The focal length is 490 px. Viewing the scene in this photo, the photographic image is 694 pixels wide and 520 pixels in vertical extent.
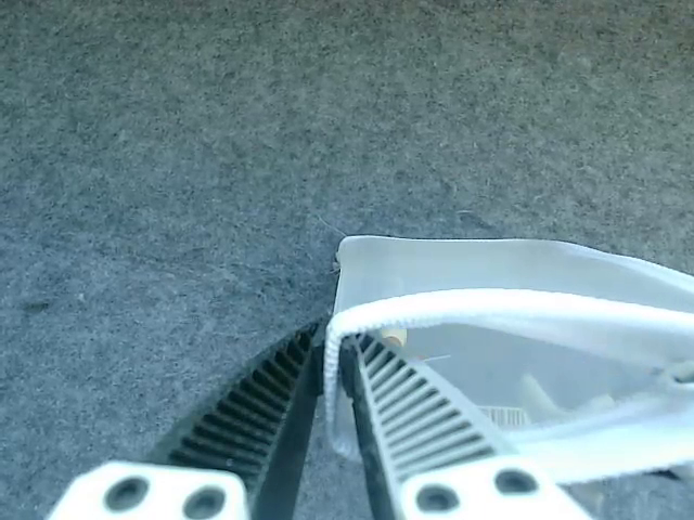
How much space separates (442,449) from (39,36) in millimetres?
322

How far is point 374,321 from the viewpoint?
0.417 feet

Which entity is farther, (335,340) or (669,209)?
(669,209)

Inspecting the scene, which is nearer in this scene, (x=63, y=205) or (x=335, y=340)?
(x=335, y=340)

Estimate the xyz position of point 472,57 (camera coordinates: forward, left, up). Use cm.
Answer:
(29.3, -7.6, 12.3)

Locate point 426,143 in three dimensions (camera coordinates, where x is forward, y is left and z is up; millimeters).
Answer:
(285, -48, 70)

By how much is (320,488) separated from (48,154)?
0.237m

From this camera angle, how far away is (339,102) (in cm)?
28.6

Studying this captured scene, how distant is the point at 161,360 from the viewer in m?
0.263

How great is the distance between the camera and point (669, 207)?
0.934 ft

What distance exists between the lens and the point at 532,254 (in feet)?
0.886

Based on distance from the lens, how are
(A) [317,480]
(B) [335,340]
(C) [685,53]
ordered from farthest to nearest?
(C) [685,53] → (A) [317,480] → (B) [335,340]

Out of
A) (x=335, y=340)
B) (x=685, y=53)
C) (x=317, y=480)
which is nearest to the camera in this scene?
(x=335, y=340)

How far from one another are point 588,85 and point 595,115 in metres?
0.019

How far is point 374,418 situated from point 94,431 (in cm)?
21.8

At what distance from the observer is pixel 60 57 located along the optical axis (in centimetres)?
28.3

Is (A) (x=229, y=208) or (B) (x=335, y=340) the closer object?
(B) (x=335, y=340)

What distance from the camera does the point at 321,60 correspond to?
0.949ft

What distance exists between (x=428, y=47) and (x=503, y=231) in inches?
4.66

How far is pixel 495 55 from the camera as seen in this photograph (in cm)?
29.3

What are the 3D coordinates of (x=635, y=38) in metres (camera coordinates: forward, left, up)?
(0.298, -0.177, 0.137)

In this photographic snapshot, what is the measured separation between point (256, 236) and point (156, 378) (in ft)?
0.304

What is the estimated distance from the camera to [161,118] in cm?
28.1
